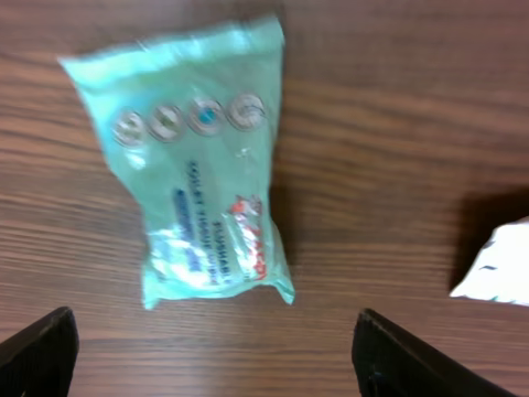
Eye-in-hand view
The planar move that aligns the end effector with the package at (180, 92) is 1 centimetre left and 5 centimetres up.
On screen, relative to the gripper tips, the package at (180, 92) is higher.
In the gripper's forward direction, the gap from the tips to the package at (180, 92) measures 6 centimetres.
